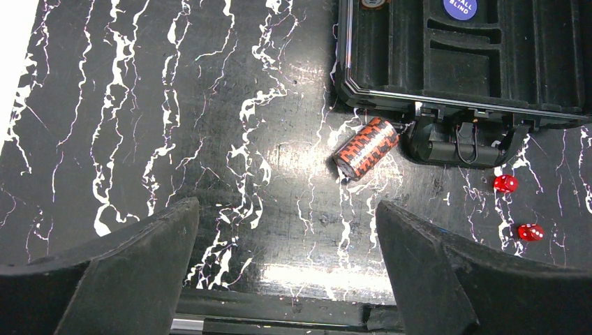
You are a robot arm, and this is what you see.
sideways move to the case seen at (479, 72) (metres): right: 0.247
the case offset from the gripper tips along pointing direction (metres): 0.262
